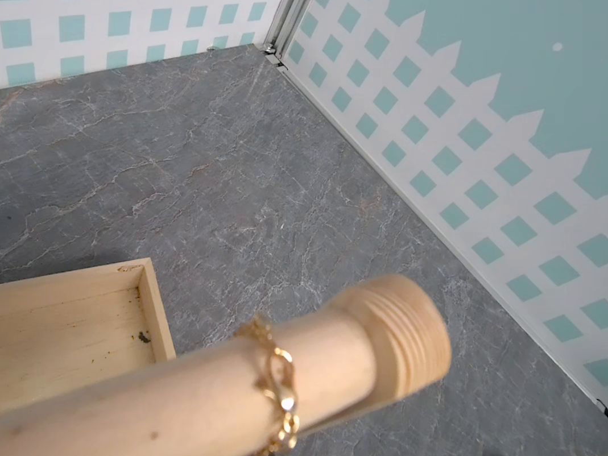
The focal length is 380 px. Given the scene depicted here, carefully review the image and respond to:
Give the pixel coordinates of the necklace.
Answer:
(281, 387)

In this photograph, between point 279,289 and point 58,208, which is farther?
point 279,289

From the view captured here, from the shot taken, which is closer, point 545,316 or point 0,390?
point 0,390

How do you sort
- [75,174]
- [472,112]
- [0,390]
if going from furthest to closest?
1. [472,112]
2. [75,174]
3. [0,390]

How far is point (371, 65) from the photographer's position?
59.7cm

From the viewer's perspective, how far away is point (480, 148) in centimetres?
55.5

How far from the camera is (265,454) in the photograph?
0.073m

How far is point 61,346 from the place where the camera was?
256 millimetres

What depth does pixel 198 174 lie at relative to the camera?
41.0cm

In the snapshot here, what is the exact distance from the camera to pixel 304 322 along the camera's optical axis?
84 millimetres

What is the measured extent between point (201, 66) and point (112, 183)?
244 millimetres

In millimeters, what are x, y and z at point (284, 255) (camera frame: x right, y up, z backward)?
(-23, -26, -408)

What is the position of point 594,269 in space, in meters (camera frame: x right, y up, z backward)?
(0.329, -0.042, -0.535)

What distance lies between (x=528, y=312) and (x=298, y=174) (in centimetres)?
36.5

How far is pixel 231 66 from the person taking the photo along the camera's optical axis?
0.547m

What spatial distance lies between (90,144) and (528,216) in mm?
537

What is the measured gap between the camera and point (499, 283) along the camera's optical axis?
2.004 ft

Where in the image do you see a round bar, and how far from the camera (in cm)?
(86, 447), 5.3 cm

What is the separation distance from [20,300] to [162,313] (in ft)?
0.341
